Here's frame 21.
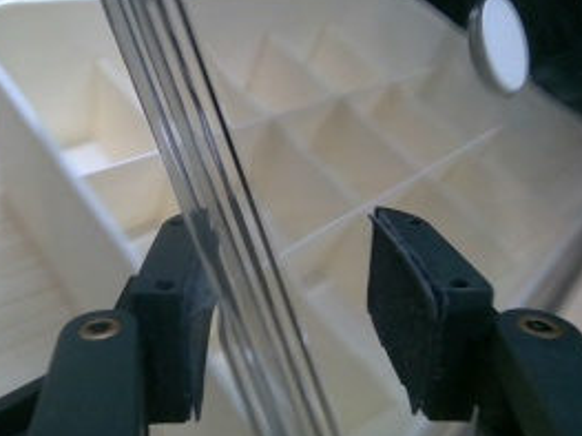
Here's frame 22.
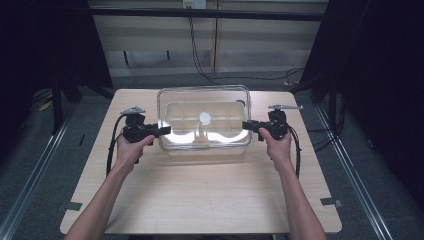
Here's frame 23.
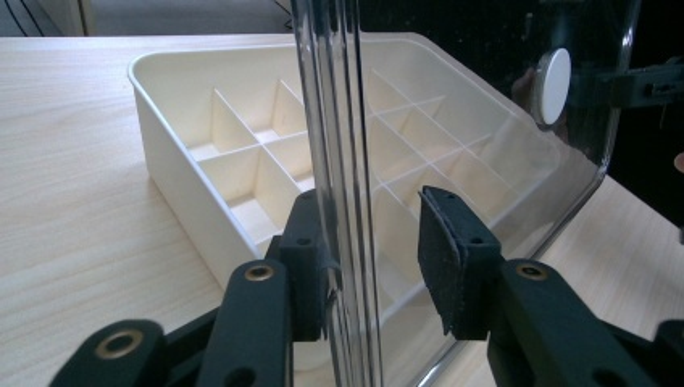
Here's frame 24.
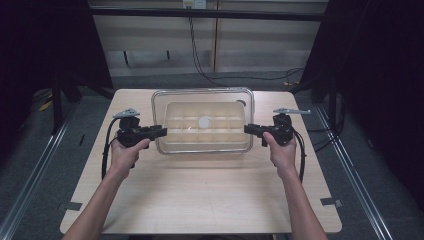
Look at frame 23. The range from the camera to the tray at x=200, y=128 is 0.256 m.
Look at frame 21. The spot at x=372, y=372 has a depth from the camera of 0.165 m.
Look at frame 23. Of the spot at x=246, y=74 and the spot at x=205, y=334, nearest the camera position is the spot at x=205, y=334.
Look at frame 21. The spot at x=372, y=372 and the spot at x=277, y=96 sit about 0.185 m from each other.
